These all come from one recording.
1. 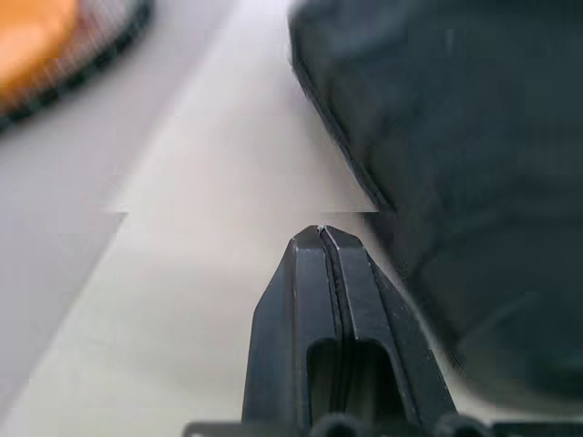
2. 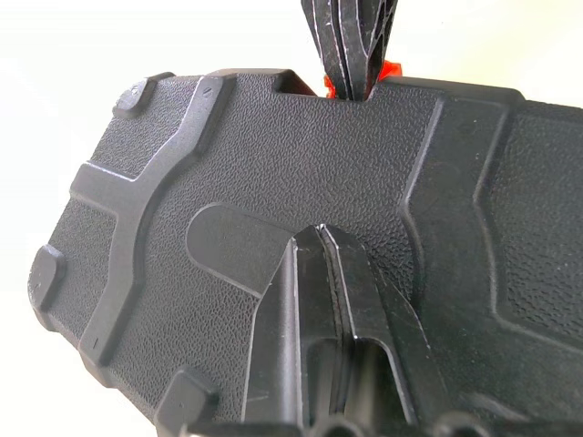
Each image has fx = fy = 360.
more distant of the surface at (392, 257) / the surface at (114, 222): the surface at (114, 222)
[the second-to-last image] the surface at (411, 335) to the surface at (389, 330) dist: 0.2 inches
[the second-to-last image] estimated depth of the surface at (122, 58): 12.7 inches
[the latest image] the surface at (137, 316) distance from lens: 5.1 inches
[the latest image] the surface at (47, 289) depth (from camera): 6.3 inches
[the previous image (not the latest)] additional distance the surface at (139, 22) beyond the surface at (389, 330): 10.6 inches
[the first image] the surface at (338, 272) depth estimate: 2.7 inches
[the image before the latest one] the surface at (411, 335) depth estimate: 2.5 inches
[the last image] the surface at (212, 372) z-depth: 4.2 inches
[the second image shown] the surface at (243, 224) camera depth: 4.6 inches
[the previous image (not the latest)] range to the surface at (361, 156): 6.9 inches
